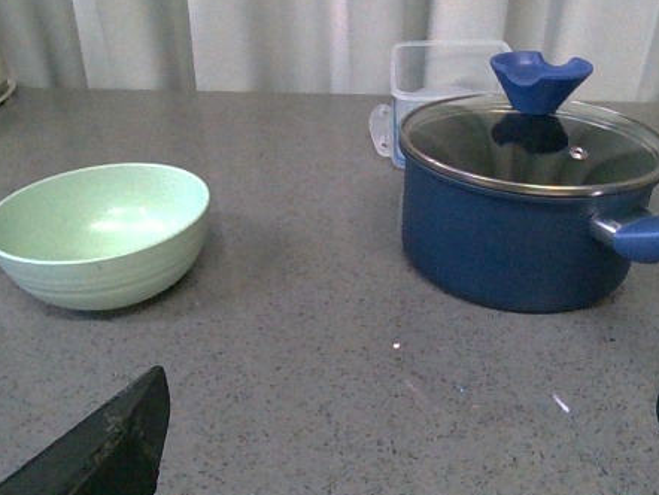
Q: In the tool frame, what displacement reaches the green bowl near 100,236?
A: 193 mm left, 137 mm down, 301 mm forward
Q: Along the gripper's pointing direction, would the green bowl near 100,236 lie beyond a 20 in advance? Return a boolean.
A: false
